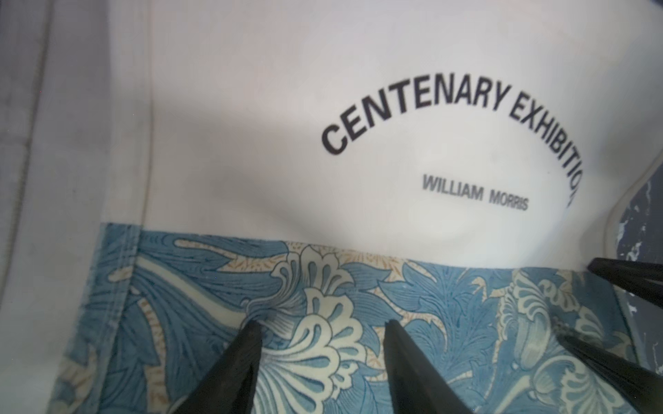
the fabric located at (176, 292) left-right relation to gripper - Left.
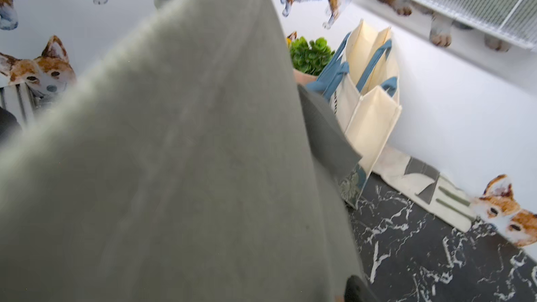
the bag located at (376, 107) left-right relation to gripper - Right.
